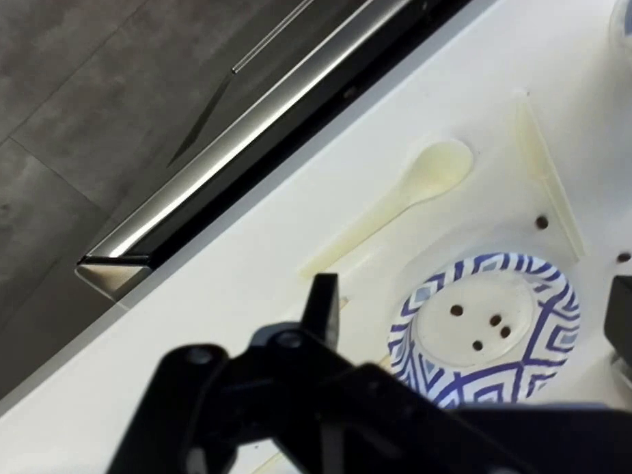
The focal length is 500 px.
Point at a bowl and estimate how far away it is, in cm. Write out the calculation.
Pixel: (484, 330)
Endpoints: (388, 336), (579, 322)
Apparent size = √((579 - 388)² + (336 - 322)²) = 192 px
True size ≈ 14.8 cm
Depth = focal length · true size / apparent size = 500 · 14.8 / 192 = 38.5 cm
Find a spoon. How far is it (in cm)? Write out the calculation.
Pixel: (438, 170)
Endpoints: (302, 274), (467, 146)
Apparent size = √((467 - 302)² + (274 - 146)²) = 209 px
True size ≈ 14.9 cm
Depth = focal length · true size / apparent size = 500 · 14.9 / 209 = 35.6 cm
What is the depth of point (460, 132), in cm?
33.5
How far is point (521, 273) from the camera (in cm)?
38.9
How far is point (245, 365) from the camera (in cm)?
11.5
